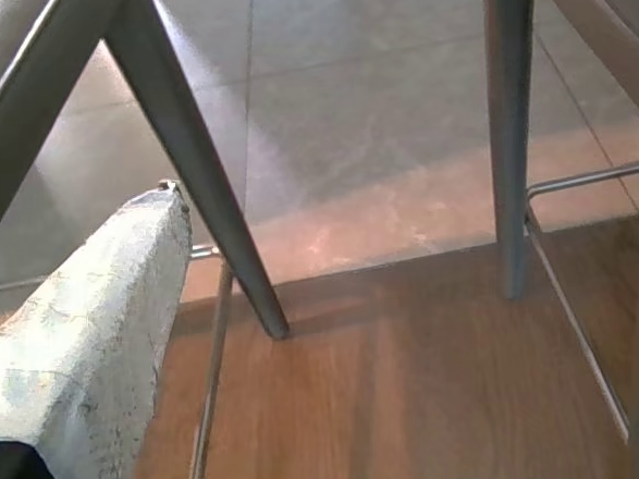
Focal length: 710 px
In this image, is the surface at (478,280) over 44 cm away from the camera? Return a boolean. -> true
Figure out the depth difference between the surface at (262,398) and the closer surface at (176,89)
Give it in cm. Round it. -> 24 cm
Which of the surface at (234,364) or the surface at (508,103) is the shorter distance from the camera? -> the surface at (508,103)
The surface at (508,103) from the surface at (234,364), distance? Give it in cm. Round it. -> 51 cm
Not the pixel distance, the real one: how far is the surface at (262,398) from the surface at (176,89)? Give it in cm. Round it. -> 43 cm
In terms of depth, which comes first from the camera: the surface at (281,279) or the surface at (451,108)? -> the surface at (281,279)
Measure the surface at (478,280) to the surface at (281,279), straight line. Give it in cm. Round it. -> 29 cm
